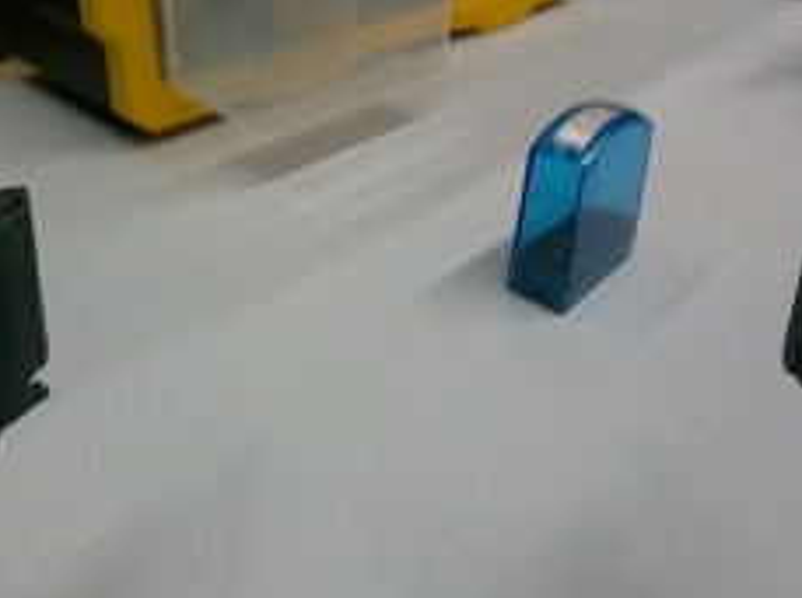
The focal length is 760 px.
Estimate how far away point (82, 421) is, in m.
0.203
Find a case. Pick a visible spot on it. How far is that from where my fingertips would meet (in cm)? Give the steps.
Where the fingertips would meet: at (408, 243), depth ≈ 11.4 cm
Case: at (583, 201), depth ≈ 22.5 cm
Ahead = object depth - fingertip depth = 22.5 - 11.4 = 11.1 cm
Right of the fingertips ≈ 6.1 cm
Down from the fingertips ≈ -0.5 cm
Straight-line distance = √(ahead² + right² + down²) = √(11.1² + 6.1² + (-0.5)²) = 12.7 cm
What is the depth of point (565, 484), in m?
0.186
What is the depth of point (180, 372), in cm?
22.0
